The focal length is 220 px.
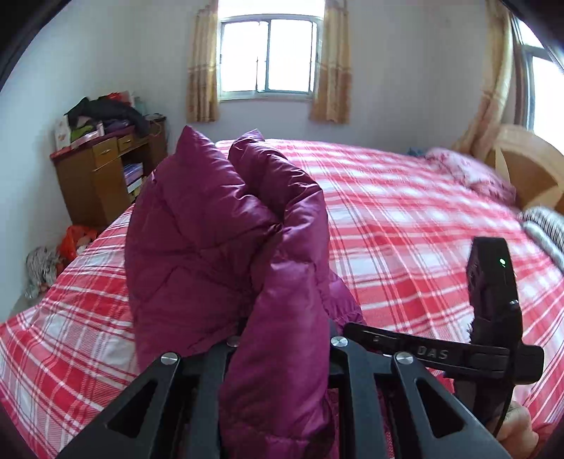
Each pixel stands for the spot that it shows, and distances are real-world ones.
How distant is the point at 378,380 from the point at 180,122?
2502 mm

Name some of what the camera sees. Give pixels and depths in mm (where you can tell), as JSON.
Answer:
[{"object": "red plaid bed", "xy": [405, 219], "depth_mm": 482}, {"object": "magenta puffer jacket", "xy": [219, 230]}]

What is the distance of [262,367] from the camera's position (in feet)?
0.21

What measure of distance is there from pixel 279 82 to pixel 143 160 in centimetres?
155.1

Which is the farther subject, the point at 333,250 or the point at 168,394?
the point at 333,250

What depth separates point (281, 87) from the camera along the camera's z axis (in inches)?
70.41

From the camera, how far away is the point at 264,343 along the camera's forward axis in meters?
0.07

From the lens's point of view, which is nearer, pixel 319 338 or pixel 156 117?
pixel 319 338

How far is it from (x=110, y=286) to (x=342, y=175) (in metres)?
0.73

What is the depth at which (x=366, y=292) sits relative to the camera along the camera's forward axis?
29.9 centimetres

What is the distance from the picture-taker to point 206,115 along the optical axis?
1.75m

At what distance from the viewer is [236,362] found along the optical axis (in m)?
0.07

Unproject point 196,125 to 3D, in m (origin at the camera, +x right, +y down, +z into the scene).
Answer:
(-0.906, -1.235, 1.904)

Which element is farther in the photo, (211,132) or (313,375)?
(211,132)

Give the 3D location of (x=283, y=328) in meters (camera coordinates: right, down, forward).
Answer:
(0.000, 0.030, 0.073)

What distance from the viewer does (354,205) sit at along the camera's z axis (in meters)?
0.52

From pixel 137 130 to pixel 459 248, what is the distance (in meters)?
2.19

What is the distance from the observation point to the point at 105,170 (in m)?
1.11
